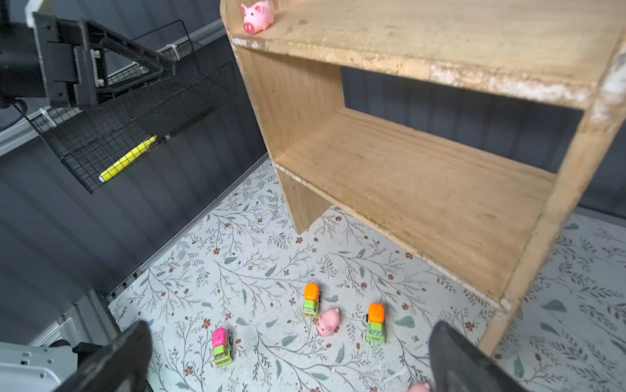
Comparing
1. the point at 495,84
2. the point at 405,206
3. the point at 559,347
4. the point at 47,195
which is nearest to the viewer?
the point at 495,84

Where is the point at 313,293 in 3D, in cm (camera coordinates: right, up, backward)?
(-0.2, -16.6, -53.1)

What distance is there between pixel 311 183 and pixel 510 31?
0.308 m

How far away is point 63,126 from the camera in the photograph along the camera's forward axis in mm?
507

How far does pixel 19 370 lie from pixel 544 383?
68.5 centimetres

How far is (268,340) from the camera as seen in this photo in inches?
20.61

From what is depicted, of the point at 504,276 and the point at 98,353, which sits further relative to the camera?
the point at 504,276

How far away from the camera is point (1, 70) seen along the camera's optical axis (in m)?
0.191

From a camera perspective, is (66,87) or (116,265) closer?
(66,87)

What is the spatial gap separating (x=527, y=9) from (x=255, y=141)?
805 mm

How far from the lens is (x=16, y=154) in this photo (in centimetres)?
48.1

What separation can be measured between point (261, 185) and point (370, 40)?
61.3 cm

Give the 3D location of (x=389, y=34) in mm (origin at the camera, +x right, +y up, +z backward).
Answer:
(66, 132, -242)

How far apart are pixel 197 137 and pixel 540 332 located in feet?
2.651

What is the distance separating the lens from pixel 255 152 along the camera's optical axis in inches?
37.46

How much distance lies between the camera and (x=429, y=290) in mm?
533

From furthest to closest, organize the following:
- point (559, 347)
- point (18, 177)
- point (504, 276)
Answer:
point (18, 177)
point (559, 347)
point (504, 276)

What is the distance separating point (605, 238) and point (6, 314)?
1170mm

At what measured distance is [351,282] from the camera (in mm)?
568

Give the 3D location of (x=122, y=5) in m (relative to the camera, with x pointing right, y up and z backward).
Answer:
(-0.396, 0.370, -0.528)

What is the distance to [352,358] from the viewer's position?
1.586 ft

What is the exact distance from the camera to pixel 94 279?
0.675 m

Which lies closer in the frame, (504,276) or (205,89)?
(504,276)
